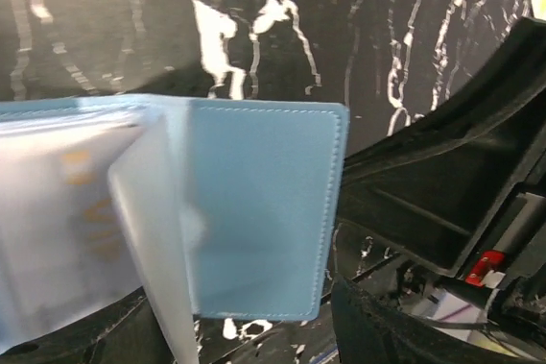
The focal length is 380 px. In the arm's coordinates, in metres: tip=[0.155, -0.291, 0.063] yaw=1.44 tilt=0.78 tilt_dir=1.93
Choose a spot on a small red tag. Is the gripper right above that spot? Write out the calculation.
Small red tag: at (485, 269)
Where the gripper would land: (215, 252)
Gap right in the image ≈ 0.086 m
Gap up in the image ≈ -0.004 m
Image right, in the arm's axes = (cos(yaw), sin(yaw)) = (cos(1.44), sin(1.44)) = (0.130, 0.991)
Image up, in the arm's axes = (-sin(yaw), cos(yaw)) = (-0.991, 0.130)
Move = gap right × image right + gap up × image up = 0.086 × (0.130, 0.991) + (-0.004) × (-0.991, 0.130) = (0.015, 0.085) m
Goal = tip + move = (0.155, -0.291) + (0.015, 0.085) = (0.170, -0.206) m
Length of the move = √(0.015² + 0.085²) = 0.086 m
Lined up (within 0.02 m)? 0.086 ≥ 0.02, so no
